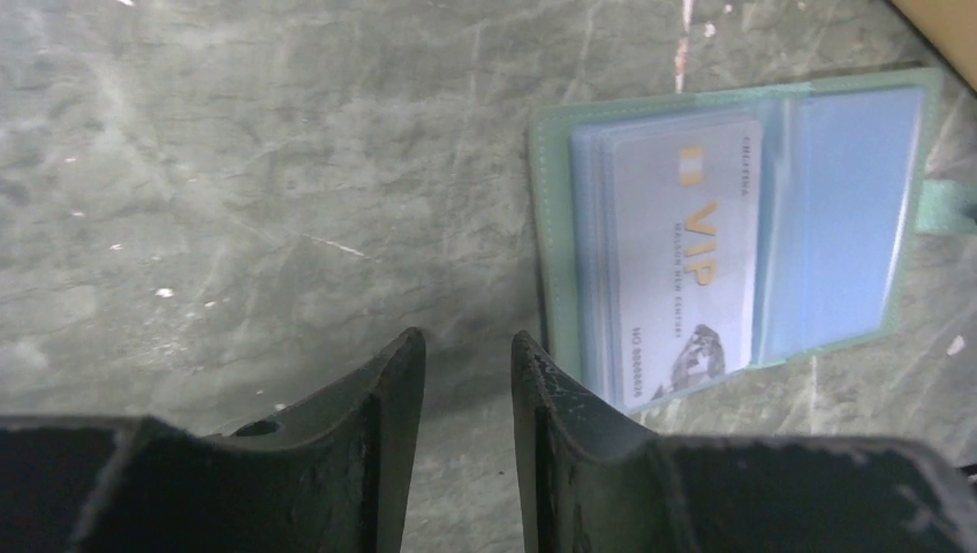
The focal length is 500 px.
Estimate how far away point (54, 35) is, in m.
0.109
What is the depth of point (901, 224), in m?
0.188
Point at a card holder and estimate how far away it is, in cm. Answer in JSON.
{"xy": [846, 126], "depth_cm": 16.8}
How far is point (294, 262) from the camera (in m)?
0.136
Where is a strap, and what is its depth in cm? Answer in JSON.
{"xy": [947, 198], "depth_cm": 20.5}
